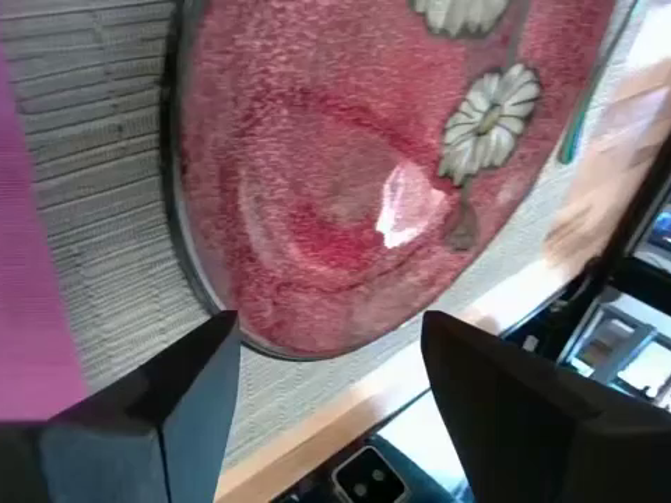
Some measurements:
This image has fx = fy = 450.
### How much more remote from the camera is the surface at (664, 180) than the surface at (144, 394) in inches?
17.3

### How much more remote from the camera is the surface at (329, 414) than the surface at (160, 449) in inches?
9.6

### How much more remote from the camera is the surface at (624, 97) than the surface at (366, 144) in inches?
6.1

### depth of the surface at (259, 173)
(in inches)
5.9

